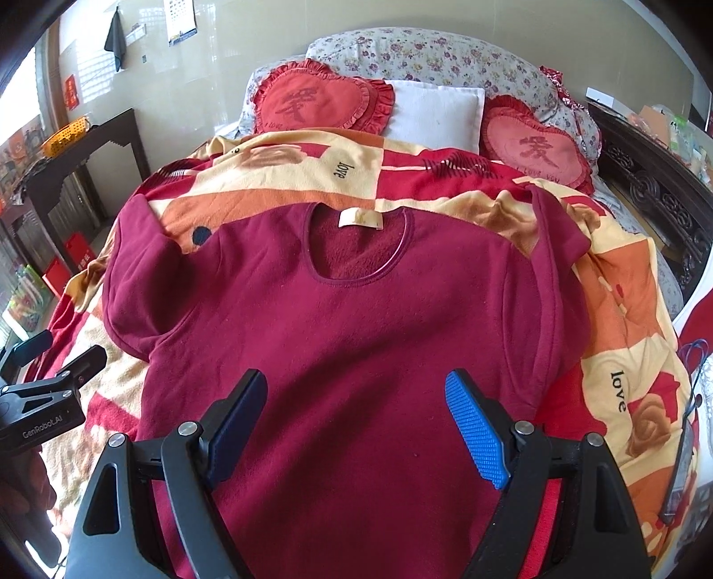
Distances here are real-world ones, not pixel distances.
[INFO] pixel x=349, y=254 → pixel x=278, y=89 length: 74.4 cm
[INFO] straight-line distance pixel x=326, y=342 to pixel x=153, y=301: 18.9 cm
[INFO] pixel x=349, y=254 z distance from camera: 27.1 cm
